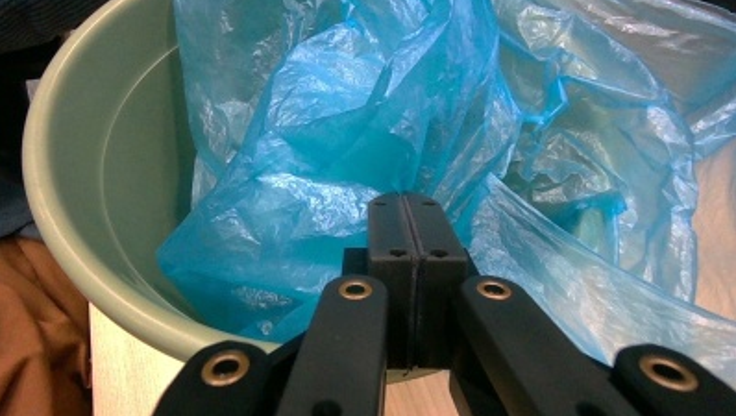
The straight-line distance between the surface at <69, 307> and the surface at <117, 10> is 26.5 cm.
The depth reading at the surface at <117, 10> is 16.8 cm.
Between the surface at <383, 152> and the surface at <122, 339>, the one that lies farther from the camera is the surface at <122, 339>.
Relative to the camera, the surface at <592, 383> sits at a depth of 5.2 cm.
